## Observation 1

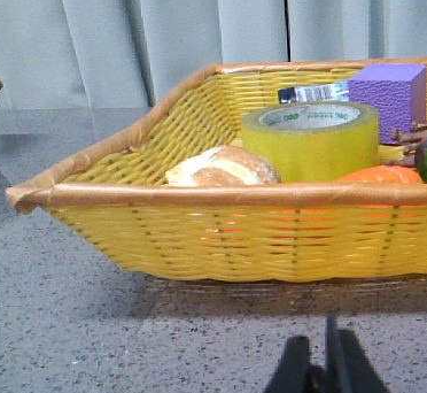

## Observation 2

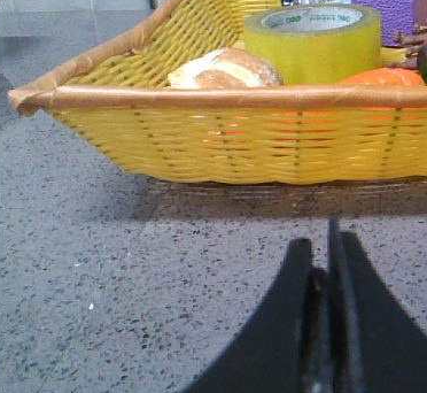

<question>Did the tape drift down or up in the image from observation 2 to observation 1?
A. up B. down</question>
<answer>B</answer>
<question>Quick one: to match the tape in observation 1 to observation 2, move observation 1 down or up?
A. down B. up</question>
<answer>B</answer>
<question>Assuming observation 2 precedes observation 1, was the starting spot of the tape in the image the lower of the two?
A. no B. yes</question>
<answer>A</answer>
